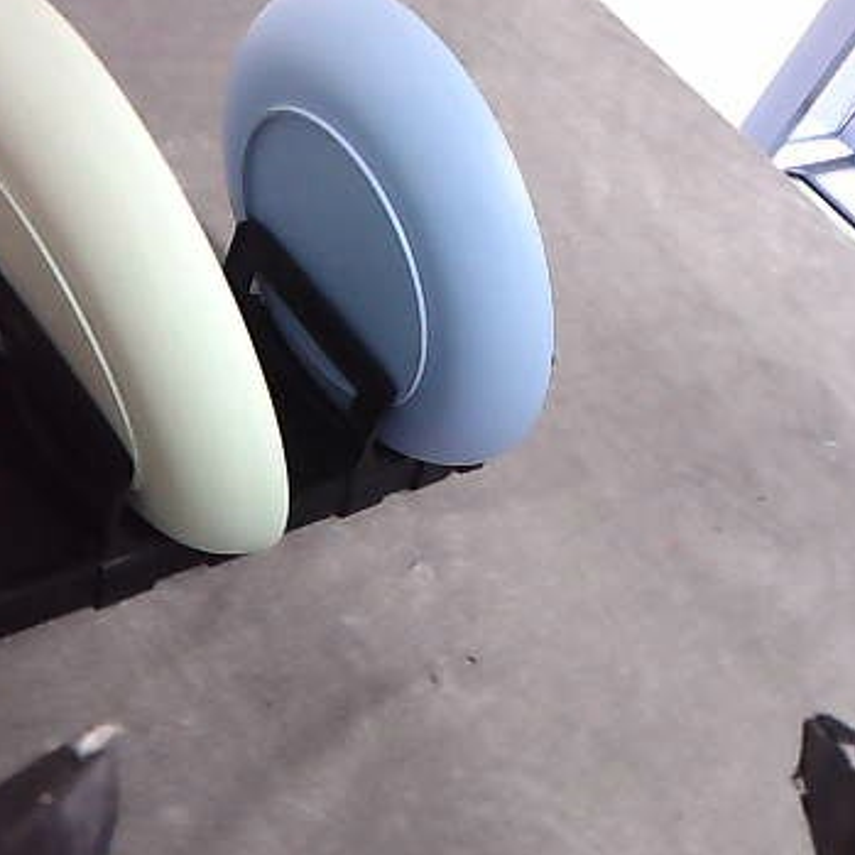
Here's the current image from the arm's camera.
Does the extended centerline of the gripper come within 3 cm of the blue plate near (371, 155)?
Nope
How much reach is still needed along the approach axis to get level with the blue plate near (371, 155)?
Around 0.287 m to go.
